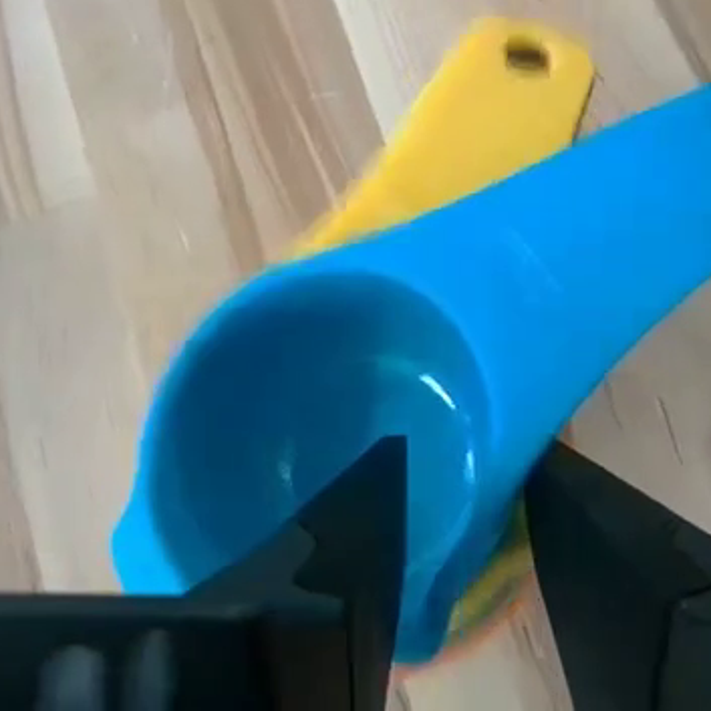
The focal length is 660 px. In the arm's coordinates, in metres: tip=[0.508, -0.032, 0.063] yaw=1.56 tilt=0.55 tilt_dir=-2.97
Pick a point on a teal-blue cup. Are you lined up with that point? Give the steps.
Teal-blue cup: at (369, 389)
Where the gripper would land: (475, 467)
Error right in the picture ~ -0.018 m
Error up in the picture ~ 0.014 m
Picture right, in the arm's axes = (cos(yaw), sin(yaw)) = (cos(1.56), sin(1.56)) = (0.011, 1.000)
Picture up, in the arm's axes = (-sin(yaw), cos(yaw)) = (-1.000, 0.011)
Move = error right * picture right + error up * picture up = -0.018 * (0.011, 1.000) + 0.014 * (-1.000, 0.011) = (-0.014, -0.018) m
New position = tip + move = (0.508, -0.032) + (-0.014, -0.018) = (0.494, -0.050) m
Length of the move = sqrt((-0.014)**2 + (-0.018)**2) = 0.023 m
Lined up (within 0.02 m)? 0.023 >= 0.02, so no
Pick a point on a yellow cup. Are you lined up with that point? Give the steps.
Yellow cup: at (452, 125)
Where the gripper would land: (475, 467)
Error right in the picture ~ -0.004 m
Error up in the picture ~ 0.065 m
Picture right, in the arm's axes = (cos(yaw), sin(yaw)) = (cos(1.56), sin(1.56)) = (0.011, 1.000)
Picture up, in the arm's axes = (-sin(yaw), cos(yaw)) = (-1.000, 0.011)
Move = error right * picture right + error up * picture up = -0.004 * (0.011, 1.000) + 0.065 * (-1.000, 0.011) = (-0.065, -0.003) m
New position = tip + move = (0.508, -0.032) + (-0.065, -0.003) = (0.443, -0.035) m
Length of the move = sqrt((-0.065)**2 + (-0.003)**2) = 0.065 m
Lined up (within 0.02 m)? 0.065 >= 0.02, so no
